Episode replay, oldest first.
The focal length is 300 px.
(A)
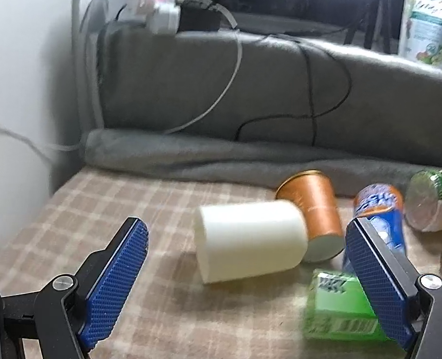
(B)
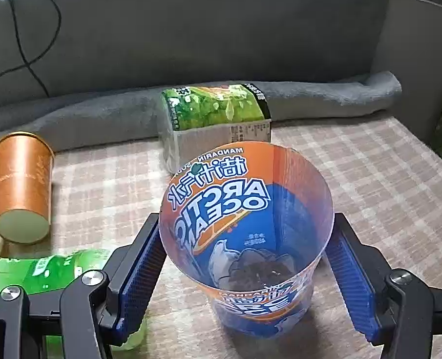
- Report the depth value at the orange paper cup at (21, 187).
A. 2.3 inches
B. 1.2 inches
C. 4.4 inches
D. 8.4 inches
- D. 8.4 inches
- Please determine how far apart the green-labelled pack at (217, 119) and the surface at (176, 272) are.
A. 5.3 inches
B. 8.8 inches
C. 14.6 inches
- A. 5.3 inches
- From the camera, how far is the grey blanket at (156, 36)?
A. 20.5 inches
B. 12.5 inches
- B. 12.5 inches
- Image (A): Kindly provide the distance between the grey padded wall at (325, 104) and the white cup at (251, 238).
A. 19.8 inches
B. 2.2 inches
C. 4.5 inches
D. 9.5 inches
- D. 9.5 inches
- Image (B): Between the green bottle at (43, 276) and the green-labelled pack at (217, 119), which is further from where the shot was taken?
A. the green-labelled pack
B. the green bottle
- A. the green-labelled pack
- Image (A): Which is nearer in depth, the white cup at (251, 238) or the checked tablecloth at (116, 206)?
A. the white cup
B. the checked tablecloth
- A. the white cup
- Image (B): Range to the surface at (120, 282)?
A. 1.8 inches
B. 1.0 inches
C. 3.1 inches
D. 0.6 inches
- C. 3.1 inches
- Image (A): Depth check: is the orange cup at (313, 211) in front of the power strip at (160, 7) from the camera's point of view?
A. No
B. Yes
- B. Yes
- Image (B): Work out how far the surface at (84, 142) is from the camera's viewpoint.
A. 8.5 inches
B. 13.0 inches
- B. 13.0 inches
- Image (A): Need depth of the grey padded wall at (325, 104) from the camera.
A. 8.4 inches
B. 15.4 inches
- B. 15.4 inches
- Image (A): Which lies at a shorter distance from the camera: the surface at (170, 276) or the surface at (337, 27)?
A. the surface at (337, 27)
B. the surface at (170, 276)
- B. the surface at (170, 276)
